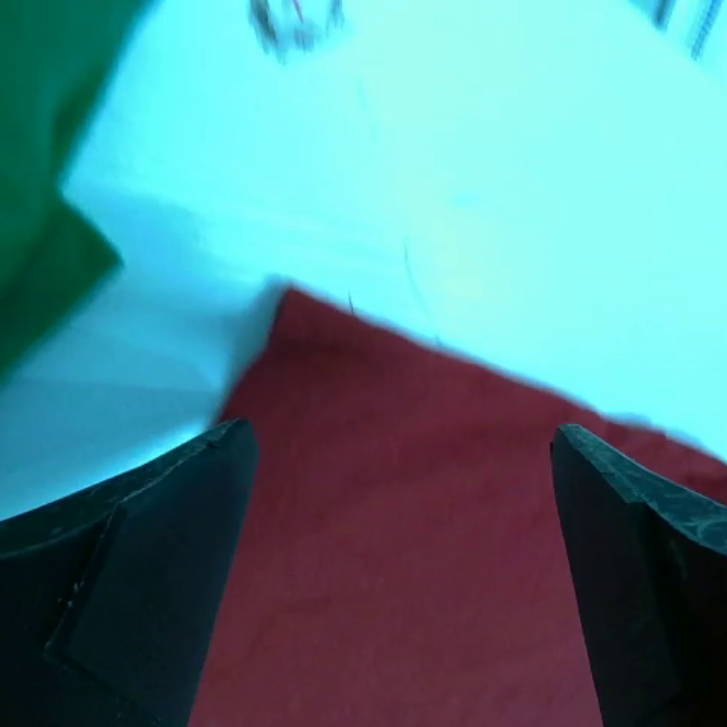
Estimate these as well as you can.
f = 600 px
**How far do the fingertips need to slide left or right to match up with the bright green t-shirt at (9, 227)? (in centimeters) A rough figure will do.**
Approximately 7 cm to the left.

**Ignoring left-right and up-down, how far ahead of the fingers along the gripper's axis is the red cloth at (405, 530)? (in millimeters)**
Close to 7 mm.

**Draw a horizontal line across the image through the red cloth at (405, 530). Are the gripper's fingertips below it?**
No.

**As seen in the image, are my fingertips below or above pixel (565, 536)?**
The fingertips appear above pixel (565, 536) in the image.

